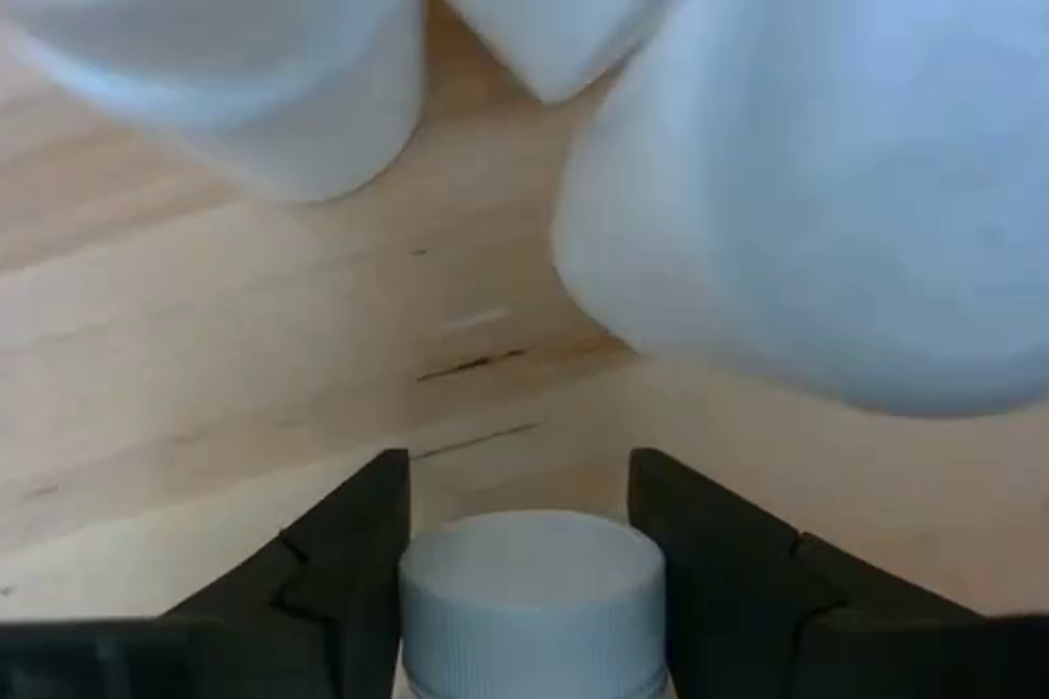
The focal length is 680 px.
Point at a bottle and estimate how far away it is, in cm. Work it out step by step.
Location: (533, 604)
Opposite edges: (402, 629), (664, 629)
Apparent size = 664 - 402 = 262 px
Physical size ≈ 3.2 cm
Depth = focal length × physical size / apparent size = 680 × 3.2 / 262 = 8.3 cm
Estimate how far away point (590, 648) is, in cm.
7.6
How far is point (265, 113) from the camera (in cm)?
6.1
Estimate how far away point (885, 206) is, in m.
0.046
